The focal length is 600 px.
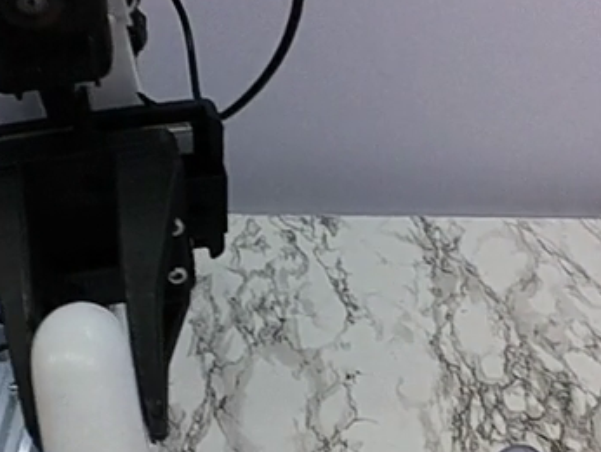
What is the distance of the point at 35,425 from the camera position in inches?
5.03

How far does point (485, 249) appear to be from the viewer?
2.253ft

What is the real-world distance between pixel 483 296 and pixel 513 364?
97 mm

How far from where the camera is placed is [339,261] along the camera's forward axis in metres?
0.648

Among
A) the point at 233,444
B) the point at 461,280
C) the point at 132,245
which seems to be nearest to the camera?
the point at 132,245

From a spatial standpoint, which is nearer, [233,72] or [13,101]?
[13,101]

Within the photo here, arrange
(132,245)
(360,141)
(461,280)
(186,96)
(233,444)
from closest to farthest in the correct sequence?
(132,245), (233,444), (461,280), (186,96), (360,141)

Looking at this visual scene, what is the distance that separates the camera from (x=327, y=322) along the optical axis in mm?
570

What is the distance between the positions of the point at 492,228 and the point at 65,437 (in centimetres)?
67.7

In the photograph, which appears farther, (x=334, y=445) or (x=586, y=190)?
(x=586, y=190)

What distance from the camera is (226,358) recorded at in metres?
0.520

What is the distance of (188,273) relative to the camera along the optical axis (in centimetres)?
20.4

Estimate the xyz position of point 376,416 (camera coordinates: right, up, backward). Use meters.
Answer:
(0.064, -0.158, -0.480)

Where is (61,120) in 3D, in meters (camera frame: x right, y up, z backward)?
(-0.075, 0.033, -0.177)

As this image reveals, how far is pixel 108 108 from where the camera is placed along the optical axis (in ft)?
0.612

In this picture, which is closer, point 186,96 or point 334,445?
point 334,445

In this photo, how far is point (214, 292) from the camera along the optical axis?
59.2 centimetres

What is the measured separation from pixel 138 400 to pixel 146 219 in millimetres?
51

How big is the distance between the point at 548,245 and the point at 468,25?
11.32 inches

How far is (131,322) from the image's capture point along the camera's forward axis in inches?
5.67

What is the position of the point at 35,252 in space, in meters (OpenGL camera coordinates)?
(-0.073, -0.007, -0.154)

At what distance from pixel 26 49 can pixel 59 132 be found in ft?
0.140

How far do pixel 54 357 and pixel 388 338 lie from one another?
0.462 metres
